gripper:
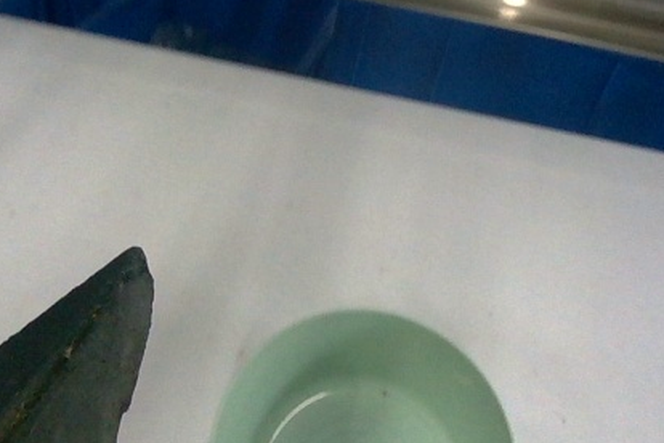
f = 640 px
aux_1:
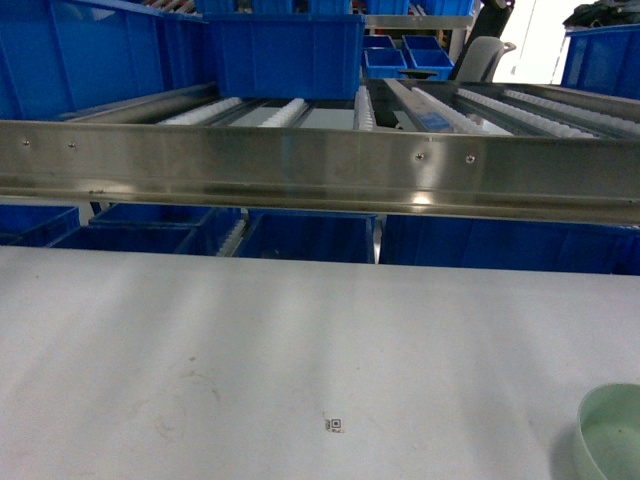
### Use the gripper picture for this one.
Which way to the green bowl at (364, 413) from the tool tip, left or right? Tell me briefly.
Left, that's it.

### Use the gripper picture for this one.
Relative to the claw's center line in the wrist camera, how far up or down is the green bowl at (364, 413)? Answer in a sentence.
Shift 19.8 centimeters down to line up.

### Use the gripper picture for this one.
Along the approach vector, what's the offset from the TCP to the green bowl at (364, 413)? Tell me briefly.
Estimated 11.7 centimeters.

